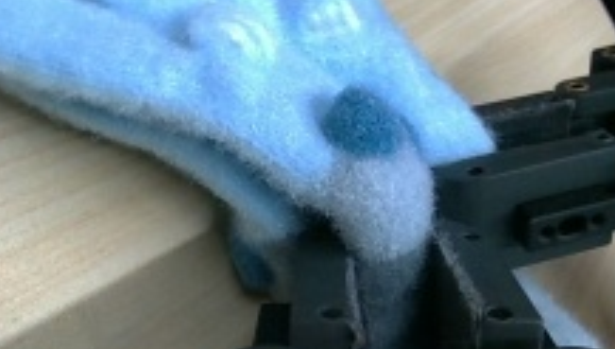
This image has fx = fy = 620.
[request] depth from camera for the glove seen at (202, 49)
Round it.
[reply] 9 cm
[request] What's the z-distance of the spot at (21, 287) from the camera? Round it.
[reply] 9 cm
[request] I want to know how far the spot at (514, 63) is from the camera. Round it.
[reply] 24 cm
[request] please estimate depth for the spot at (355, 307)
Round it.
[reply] 8 cm
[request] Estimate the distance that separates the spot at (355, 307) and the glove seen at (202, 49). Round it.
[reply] 4 cm
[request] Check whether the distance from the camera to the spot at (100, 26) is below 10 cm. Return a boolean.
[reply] True
